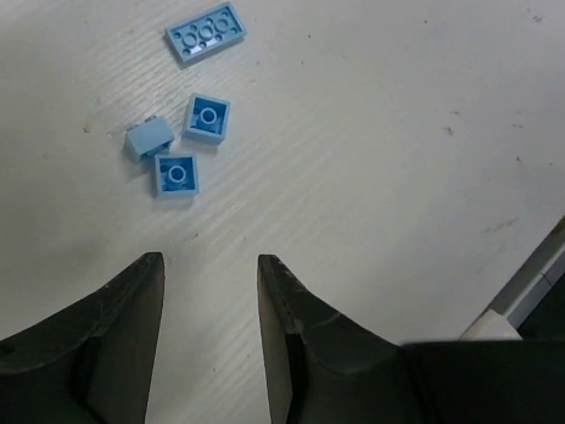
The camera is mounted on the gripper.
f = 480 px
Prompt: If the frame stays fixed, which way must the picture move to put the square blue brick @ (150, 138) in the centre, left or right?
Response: Right.

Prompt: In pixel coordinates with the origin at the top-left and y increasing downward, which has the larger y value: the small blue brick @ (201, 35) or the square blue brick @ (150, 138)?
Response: The square blue brick.

